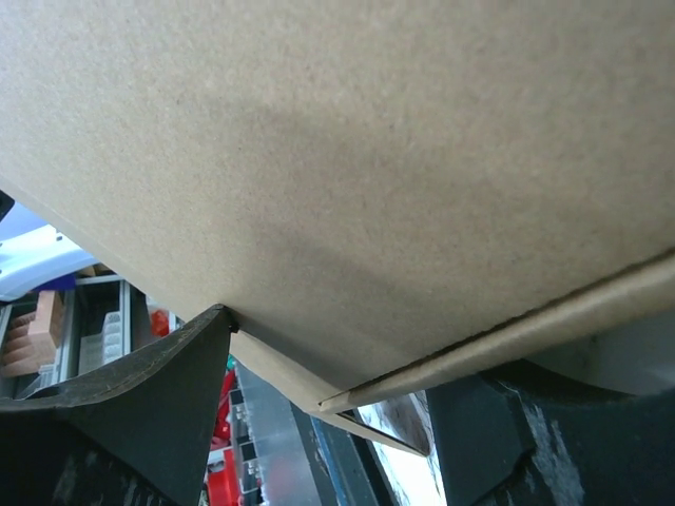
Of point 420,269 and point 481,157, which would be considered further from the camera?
point 420,269

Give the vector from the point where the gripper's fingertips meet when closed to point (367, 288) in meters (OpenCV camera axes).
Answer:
(0.012, -0.012, -0.058)

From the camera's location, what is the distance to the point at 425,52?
0.050 m

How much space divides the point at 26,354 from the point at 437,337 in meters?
3.707

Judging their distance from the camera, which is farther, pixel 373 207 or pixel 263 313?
pixel 263 313

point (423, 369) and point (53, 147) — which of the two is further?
point (53, 147)

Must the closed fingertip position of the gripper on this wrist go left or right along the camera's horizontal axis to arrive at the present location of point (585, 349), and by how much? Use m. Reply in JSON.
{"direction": "right", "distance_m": 0.065}

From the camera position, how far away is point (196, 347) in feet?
0.350

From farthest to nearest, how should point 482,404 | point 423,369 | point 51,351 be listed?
point 51,351 → point 423,369 → point 482,404

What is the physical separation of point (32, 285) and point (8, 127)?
459 millimetres

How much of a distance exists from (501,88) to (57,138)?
130 mm

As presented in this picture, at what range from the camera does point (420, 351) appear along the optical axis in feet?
0.317

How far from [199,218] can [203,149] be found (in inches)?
1.07

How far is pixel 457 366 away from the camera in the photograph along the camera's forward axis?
8.6 centimetres

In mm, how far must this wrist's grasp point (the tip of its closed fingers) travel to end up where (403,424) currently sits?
87

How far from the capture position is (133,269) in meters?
0.178

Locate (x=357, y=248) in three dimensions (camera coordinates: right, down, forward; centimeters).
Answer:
(0.3, -0.1, 8.3)

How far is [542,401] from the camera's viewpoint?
5.9 cm

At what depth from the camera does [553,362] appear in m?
0.108

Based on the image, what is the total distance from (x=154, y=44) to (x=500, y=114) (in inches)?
2.43

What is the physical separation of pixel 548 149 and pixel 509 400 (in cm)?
3.8

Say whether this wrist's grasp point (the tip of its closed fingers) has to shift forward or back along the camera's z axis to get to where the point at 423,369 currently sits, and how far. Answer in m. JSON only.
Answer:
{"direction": "back", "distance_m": 0.051}

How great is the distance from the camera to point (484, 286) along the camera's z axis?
0.071m

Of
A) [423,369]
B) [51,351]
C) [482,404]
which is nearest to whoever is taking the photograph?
[482,404]

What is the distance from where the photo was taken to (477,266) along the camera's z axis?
0.227ft

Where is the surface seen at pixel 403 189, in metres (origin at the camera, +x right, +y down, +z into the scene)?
(0.010, -0.011, 0.067)

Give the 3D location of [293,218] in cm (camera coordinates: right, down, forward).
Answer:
(-1.0, -0.8, 8.8)
